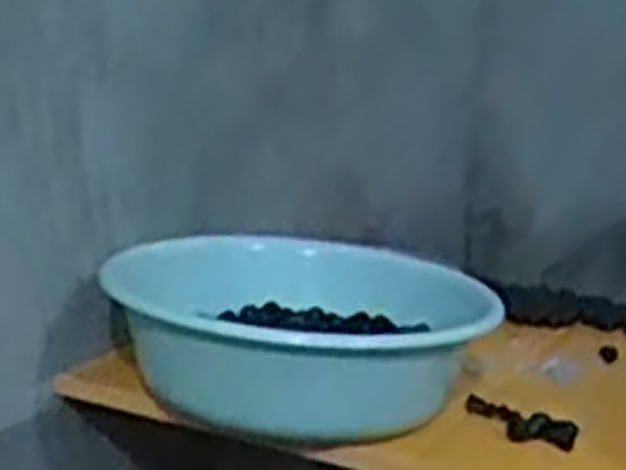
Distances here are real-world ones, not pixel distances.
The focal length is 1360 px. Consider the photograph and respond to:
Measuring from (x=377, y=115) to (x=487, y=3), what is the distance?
19.6 cm

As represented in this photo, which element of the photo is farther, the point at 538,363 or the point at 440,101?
the point at 440,101

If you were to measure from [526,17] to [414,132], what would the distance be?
0.571ft

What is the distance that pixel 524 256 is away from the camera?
152.3 cm

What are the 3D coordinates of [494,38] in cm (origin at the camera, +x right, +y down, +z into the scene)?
(20.6, -22.3, 154.9)

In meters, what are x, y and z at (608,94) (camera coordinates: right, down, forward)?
(0.326, -0.155, 1.500)

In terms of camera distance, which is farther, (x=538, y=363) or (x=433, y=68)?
(x=433, y=68)

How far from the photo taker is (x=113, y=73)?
3.228 feet

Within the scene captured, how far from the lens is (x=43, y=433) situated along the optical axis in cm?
99.0

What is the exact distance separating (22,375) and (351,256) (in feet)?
0.819

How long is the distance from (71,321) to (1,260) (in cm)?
8.8

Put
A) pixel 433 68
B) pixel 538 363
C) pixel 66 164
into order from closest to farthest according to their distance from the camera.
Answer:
pixel 66 164
pixel 538 363
pixel 433 68

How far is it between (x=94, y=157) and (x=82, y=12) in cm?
10.7

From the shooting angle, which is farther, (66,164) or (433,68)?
(433,68)

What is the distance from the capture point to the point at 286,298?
1.033 meters

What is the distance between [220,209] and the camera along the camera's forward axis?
111.5 cm

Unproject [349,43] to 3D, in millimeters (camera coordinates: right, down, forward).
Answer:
(35, -186, 1324)

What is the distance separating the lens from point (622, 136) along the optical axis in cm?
155.9

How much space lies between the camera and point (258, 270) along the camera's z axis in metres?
1.020

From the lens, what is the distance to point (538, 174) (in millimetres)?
1728

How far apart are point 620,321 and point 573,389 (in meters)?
0.167

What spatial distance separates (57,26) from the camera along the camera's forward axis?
0.925 metres

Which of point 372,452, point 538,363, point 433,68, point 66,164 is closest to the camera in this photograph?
point 372,452
